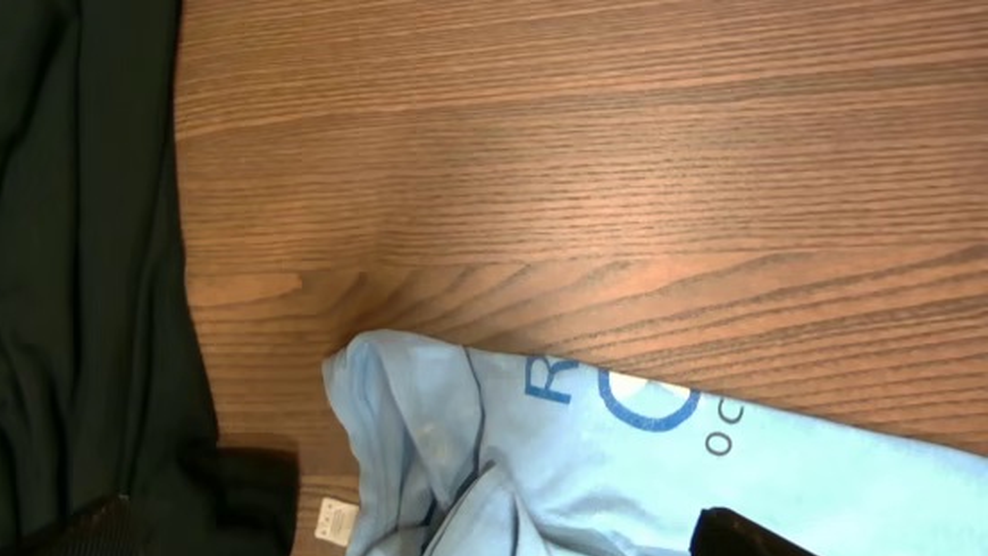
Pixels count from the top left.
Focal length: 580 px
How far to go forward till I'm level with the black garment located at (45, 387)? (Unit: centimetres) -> ~22.7 centimetres
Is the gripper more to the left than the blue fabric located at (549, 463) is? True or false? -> True
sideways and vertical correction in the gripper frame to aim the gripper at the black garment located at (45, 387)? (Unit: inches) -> 8.9 inches to the left; 4.6 inches down
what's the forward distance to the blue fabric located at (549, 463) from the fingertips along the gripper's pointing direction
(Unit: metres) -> ~0.192 metres
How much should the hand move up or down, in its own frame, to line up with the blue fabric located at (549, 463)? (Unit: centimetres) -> 14.6 centimetres down
